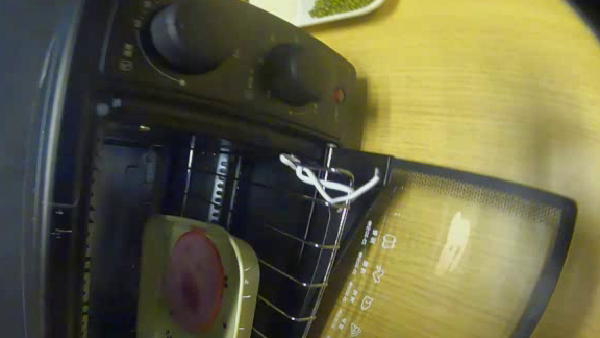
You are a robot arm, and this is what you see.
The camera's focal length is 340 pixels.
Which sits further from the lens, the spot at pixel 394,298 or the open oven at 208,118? The spot at pixel 394,298 is more distant.
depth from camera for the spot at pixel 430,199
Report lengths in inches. 8 in.
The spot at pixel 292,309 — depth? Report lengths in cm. Roughly 17 cm.
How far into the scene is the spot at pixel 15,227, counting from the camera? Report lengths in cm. The depth is 27 cm.
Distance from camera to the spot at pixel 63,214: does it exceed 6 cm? Yes
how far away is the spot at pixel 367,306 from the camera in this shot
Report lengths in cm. It's about 20 cm away.
